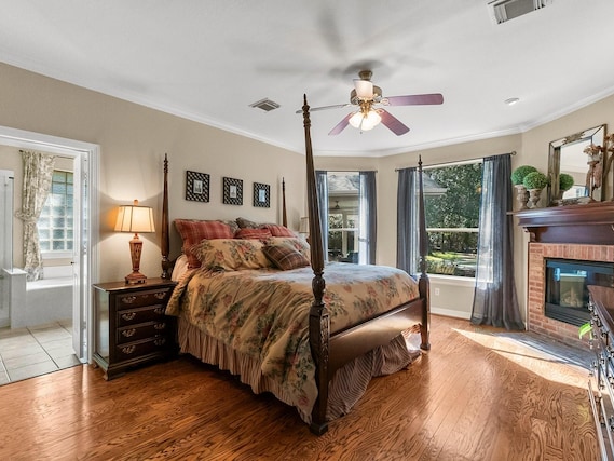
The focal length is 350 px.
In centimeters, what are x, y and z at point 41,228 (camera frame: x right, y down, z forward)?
(-416, -3, 540)

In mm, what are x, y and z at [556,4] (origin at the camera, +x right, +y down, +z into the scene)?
(1585, -1435, 2240)

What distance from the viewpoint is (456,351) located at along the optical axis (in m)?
3.66

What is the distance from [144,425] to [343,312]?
61.6 inches

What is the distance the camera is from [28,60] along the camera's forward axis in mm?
2858

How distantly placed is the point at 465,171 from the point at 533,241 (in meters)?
1.37

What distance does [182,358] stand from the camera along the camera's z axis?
3.44m

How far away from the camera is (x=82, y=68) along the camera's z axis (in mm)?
3001

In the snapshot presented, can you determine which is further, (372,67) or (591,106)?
(591,106)

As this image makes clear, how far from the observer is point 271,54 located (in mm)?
2771

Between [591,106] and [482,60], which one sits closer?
[482,60]

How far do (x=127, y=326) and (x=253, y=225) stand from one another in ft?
6.24

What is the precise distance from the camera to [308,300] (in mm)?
2469

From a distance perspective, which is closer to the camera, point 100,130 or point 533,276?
point 100,130

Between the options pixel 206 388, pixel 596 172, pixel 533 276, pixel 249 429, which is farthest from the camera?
pixel 533 276

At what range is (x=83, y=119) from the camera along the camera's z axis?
3.20 m

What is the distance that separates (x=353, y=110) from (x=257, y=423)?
3.20 m

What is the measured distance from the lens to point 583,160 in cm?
374

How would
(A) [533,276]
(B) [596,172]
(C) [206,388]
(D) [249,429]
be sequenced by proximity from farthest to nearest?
(A) [533,276], (B) [596,172], (C) [206,388], (D) [249,429]

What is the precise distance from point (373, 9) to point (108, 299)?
3025 mm

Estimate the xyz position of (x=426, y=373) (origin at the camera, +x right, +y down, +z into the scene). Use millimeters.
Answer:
(1074, 1279, 3145)

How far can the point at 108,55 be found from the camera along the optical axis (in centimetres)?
280

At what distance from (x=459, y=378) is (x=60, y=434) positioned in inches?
119
